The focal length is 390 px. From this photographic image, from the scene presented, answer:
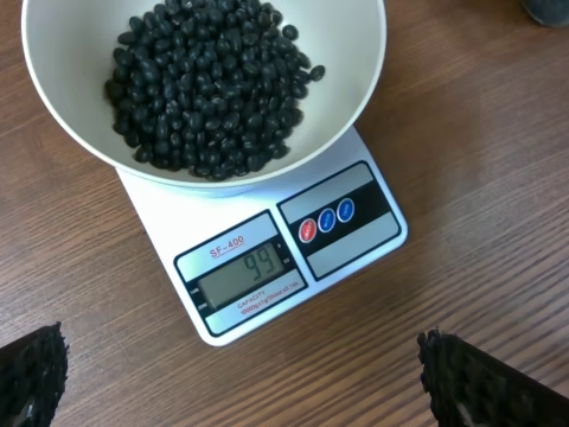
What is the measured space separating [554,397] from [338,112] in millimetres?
158

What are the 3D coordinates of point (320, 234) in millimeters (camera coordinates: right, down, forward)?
(23, 13, 251)

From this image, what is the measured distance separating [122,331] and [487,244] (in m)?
0.260

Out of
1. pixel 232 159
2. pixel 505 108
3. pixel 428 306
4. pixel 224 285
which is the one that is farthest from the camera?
pixel 505 108

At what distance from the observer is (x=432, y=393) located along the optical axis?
10.2cm

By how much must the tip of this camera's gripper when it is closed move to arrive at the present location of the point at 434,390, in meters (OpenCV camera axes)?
(0.047, 0.011, 0.006)

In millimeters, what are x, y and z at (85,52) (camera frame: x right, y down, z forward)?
(-112, -90, 207)

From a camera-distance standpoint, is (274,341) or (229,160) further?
(274,341)

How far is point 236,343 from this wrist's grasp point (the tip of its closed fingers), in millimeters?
164

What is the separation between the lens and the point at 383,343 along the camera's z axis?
0.263 meters

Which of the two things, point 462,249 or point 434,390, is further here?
point 462,249

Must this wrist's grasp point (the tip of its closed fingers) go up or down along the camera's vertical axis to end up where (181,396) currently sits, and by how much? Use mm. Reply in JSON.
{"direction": "down", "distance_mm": 82}

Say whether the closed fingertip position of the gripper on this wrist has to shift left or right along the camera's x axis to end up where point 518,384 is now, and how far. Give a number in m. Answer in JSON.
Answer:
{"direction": "right", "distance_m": 0.050}

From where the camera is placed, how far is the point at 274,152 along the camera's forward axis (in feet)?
0.739

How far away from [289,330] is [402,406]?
3.49 inches

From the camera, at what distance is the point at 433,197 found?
28.8 centimetres

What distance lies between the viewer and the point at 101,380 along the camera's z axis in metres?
0.233

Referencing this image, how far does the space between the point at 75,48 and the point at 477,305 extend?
0.986ft

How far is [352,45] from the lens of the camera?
211 millimetres

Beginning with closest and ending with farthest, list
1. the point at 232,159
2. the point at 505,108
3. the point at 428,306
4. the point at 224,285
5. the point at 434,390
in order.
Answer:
the point at 434,390 < the point at 232,159 < the point at 224,285 < the point at 428,306 < the point at 505,108

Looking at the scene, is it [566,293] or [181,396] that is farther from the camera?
[566,293]

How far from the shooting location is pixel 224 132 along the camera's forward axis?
21.8 cm

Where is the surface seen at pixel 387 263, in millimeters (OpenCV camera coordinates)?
(71, 35, 273)

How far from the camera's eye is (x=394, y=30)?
30.9cm

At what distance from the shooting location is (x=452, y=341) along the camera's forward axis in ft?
0.305

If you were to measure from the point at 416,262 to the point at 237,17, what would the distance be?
20.1cm

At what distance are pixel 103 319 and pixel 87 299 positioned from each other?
17 millimetres
